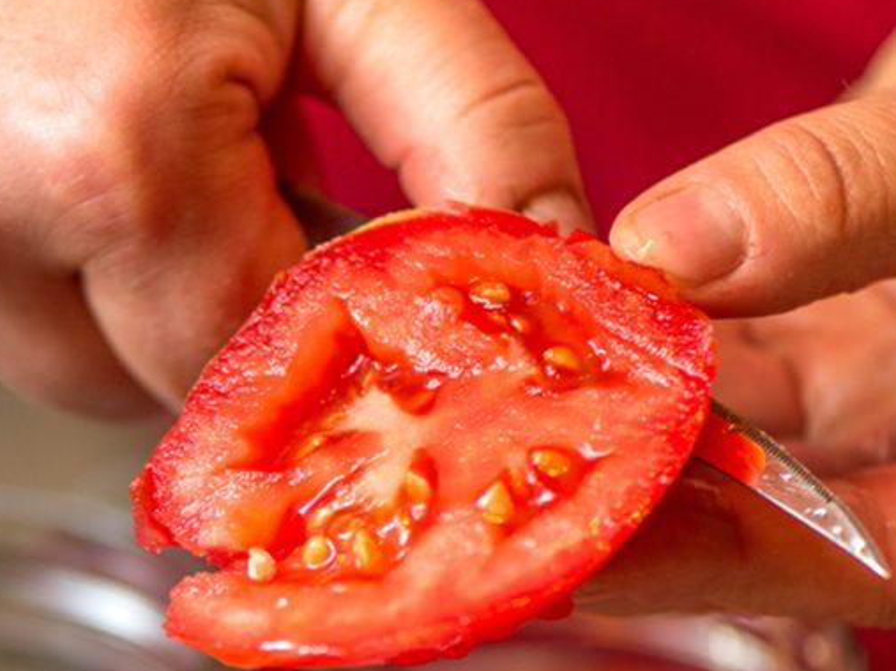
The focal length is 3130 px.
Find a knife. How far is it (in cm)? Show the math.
Pixel: (711, 444)
Edge pixels: (281, 189), (886, 565)
Size in the image = √((886 − 281)² + (565 − 189)²) = 712 px
Physical size ≈ 10.2 cm
Depth = focal length × physical size ÷ size in the image = 3130 × 10.2 ÷ 712 = 44.8 cm
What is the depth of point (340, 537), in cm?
44.1
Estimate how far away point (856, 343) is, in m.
0.64
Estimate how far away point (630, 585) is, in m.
0.50
